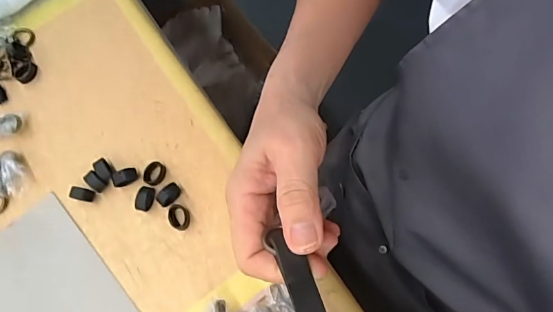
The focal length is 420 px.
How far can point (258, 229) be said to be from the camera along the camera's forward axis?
247mm

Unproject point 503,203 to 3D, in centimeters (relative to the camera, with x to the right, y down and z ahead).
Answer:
(13.7, 2.9, 25.4)

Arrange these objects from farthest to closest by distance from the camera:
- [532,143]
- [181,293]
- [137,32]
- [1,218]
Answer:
[137,32] → [1,218] → [181,293] → [532,143]

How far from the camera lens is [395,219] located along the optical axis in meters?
0.376

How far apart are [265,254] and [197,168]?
147 millimetres

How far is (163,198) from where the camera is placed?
0.352m

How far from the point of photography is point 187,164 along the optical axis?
14.55 inches

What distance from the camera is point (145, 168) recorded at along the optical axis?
37.2 cm

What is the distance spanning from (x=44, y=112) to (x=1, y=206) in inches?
3.72

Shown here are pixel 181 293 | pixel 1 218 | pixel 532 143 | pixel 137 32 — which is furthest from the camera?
pixel 137 32

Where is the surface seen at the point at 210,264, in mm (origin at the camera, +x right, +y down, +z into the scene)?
(-53, 87, 339)

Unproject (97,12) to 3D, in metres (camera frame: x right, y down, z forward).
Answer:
(-0.185, -0.149, 0.435)

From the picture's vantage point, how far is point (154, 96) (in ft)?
1.302

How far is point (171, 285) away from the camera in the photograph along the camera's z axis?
33.8cm

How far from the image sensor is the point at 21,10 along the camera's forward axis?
438 mm

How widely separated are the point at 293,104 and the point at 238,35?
0.995m

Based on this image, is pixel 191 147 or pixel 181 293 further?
pixel 191 147

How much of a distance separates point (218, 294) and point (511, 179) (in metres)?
0.223

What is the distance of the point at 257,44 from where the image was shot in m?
1.251

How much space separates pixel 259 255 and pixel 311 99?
4.56 inches

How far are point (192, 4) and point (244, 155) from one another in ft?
2.988

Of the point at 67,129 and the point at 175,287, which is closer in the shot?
the point at 175,287
